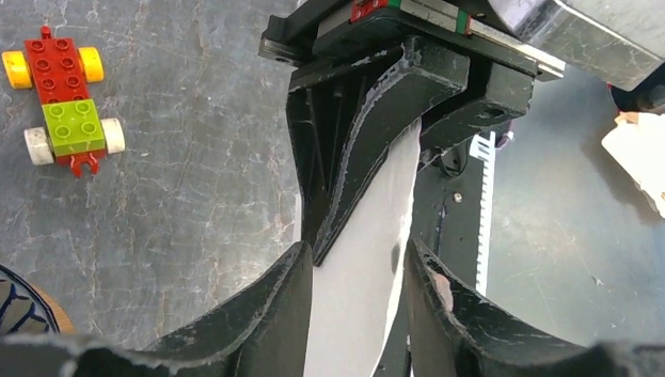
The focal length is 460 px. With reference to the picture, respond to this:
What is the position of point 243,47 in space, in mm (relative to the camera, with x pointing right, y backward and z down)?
(-87, -466, -140)

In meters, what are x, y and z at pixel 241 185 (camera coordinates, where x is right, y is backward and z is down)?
(-0.080, -0.418, -0.003)

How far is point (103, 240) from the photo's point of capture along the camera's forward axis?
0.359 m

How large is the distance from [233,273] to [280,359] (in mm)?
311

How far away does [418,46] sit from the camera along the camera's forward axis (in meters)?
0.129

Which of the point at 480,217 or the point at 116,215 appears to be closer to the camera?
the point at 116,215

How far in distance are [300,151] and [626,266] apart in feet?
1.879

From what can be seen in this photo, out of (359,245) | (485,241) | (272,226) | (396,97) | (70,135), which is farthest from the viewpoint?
(485,241)

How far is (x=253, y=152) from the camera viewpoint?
433 mm

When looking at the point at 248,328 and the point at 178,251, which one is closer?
the point at 248,328

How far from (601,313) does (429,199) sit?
0.274 m

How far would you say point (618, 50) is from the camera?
0.297ft

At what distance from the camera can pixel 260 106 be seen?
1.482ft

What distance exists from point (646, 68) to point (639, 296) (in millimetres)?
623

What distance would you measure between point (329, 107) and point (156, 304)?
0.246 meters

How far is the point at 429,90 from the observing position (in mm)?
137

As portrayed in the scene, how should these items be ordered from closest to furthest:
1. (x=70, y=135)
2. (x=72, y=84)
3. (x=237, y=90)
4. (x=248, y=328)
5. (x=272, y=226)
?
(x=248, y=328) < (x=70, y=135) < (x=72, y=84) < (x=272, y=226) < (x=237, y=90)

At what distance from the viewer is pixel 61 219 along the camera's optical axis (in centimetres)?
35.2

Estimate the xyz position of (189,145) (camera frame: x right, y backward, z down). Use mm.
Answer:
(-123, -410, -37)

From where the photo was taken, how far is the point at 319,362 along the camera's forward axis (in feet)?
0.664

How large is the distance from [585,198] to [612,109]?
0.196 meters

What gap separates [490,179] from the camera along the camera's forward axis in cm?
54.3

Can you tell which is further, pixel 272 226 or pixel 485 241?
pixel 485 241
